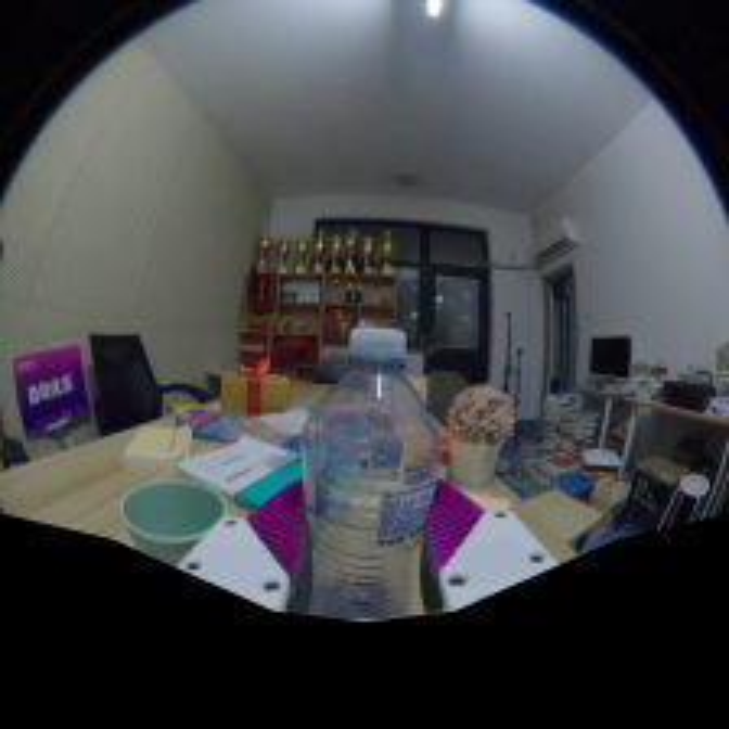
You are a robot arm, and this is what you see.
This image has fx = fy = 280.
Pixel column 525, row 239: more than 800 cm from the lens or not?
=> No.
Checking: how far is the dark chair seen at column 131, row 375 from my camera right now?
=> 120 cm.
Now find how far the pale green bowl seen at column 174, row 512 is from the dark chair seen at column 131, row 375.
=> 158 cm.
